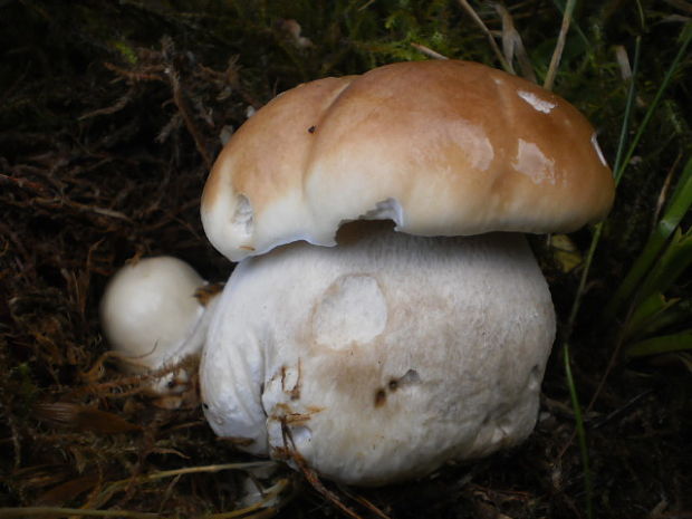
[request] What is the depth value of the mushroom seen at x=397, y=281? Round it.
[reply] Approximately 18 cm
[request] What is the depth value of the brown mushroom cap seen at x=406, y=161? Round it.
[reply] Approximately 16 cm
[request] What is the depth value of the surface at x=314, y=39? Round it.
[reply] Approximately 24 cm
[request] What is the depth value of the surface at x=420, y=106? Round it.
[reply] Approximately 17 cm
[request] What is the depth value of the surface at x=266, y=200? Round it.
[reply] Approximately 18 cm
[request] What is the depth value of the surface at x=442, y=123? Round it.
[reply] Approximately 16 cm
